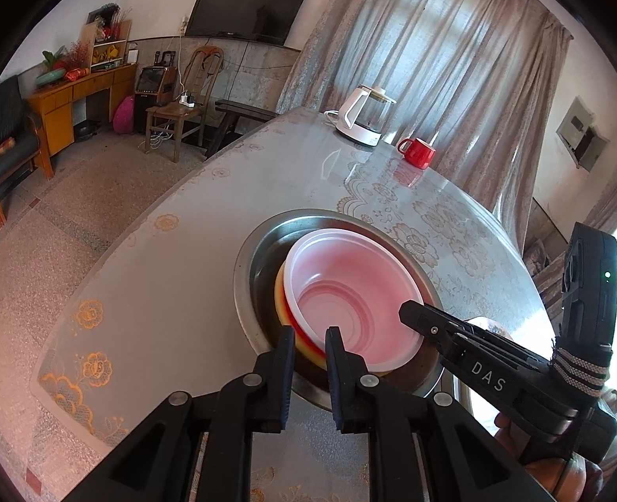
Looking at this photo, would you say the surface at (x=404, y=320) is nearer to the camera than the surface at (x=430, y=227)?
yes
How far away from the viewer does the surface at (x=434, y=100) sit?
1.39 m
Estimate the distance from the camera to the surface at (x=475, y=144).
1.41 m
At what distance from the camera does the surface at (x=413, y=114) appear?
1.53 m
